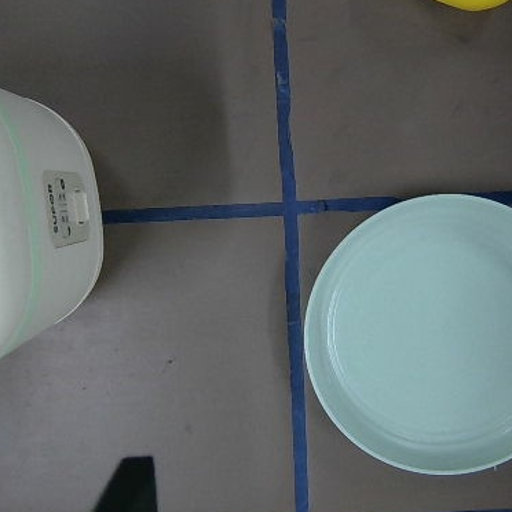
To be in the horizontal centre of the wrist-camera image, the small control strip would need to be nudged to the right.
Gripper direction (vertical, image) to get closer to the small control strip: up.
